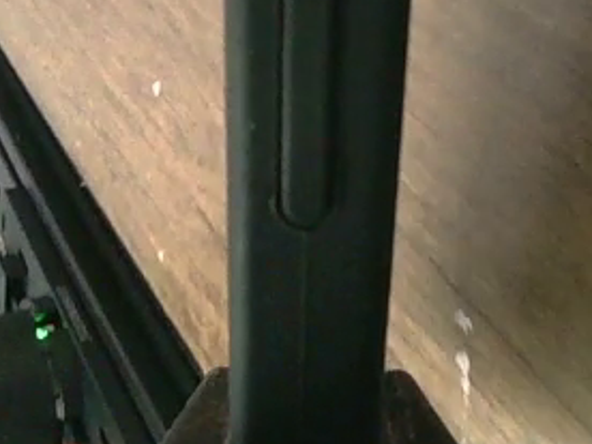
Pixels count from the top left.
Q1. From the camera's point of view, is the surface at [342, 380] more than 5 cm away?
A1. yes

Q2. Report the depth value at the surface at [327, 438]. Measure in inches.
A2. It's about 2.8 in away.

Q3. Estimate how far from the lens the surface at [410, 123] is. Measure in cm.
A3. That's 16.1 cm.

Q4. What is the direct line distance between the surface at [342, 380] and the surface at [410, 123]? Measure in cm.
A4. Roughly 10.0 cm.

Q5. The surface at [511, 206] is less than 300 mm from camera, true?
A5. yes

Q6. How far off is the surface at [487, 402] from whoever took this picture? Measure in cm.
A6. Roughly 15.7 cm from the viewpoint.

